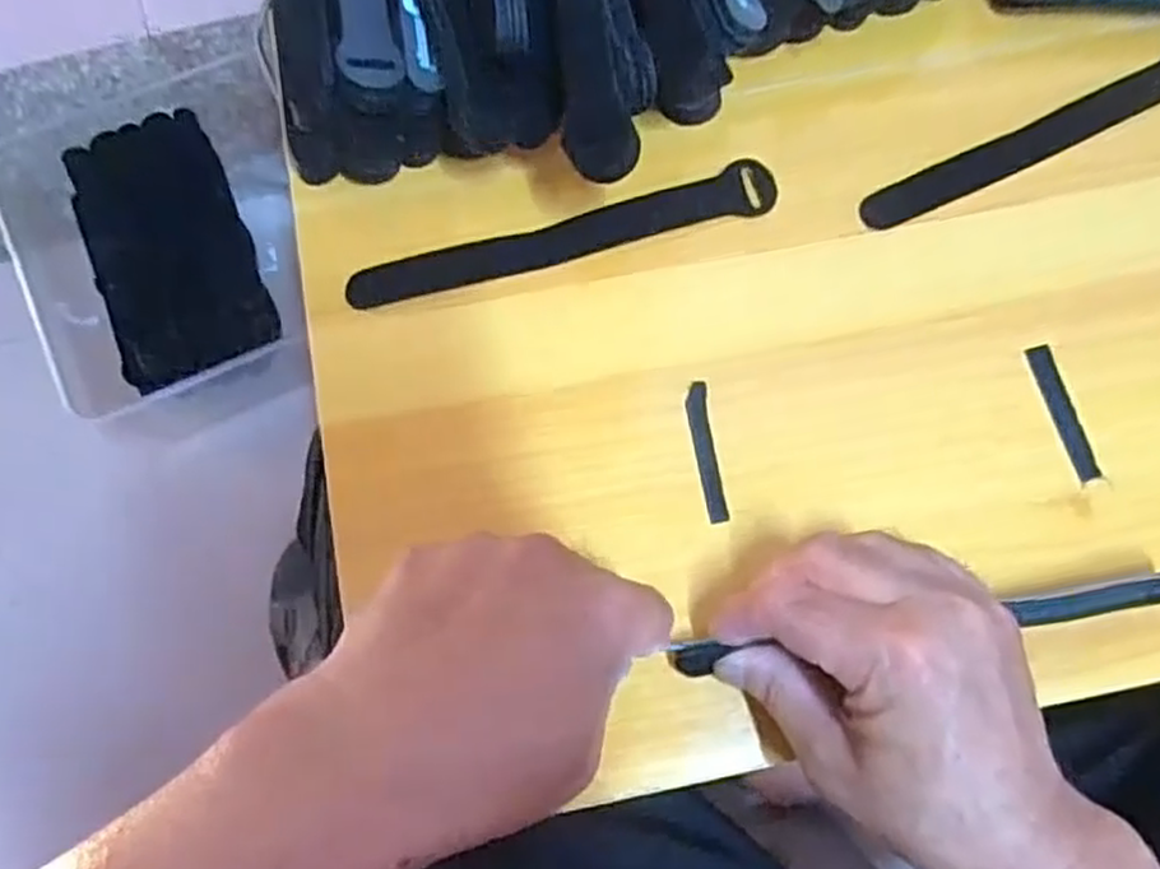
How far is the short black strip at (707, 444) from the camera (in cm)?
38.4
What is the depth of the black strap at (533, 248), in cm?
41.4
